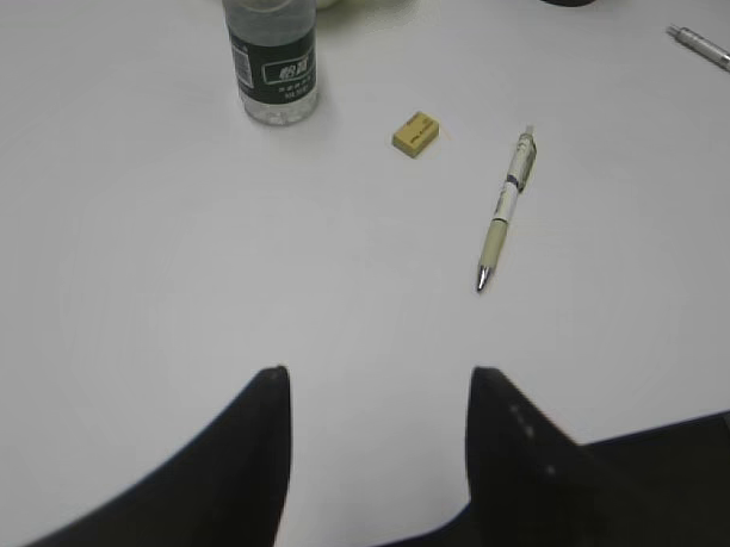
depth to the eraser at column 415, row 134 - 43 centimeters
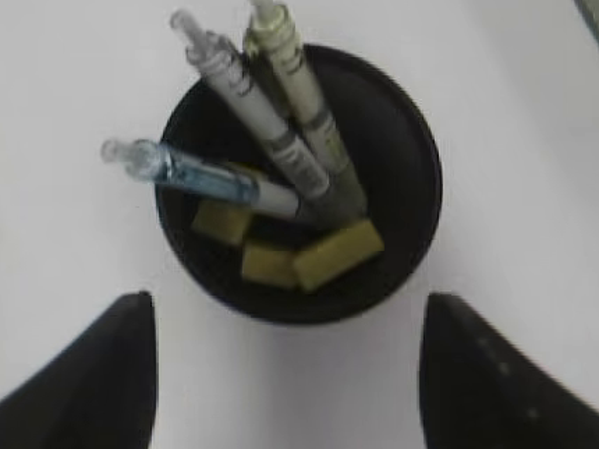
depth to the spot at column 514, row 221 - 31 centimeters
